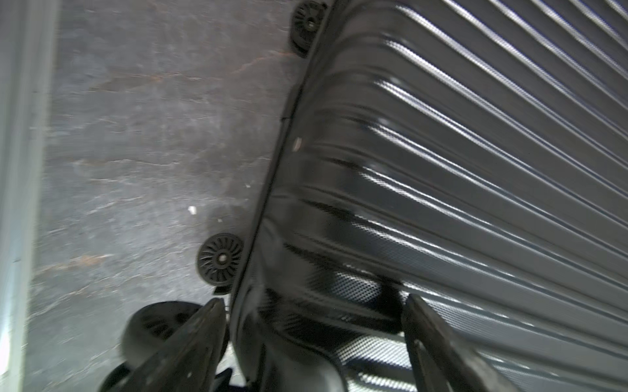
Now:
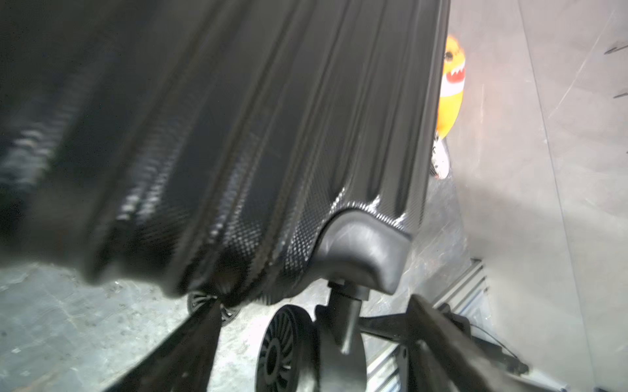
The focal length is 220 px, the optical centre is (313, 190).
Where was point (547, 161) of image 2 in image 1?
out of view
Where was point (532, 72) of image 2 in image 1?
out of view
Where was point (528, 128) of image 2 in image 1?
out of view
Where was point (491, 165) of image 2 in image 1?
out of view
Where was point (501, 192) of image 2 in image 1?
out of view
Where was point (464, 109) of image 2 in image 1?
out of view
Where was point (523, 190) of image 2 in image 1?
out of view
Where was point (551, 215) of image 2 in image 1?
out of view
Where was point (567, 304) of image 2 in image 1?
out of view
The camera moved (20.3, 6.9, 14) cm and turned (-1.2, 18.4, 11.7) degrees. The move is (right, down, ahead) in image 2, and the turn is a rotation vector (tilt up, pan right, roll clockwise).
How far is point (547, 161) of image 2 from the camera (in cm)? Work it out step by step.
Match in image 1: out of view, so can't triangulate
Depth: about 49.6 cm
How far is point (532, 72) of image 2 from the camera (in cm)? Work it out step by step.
Match in image 1: out of view, so can't triangulate
Depth: about 48.4 cm
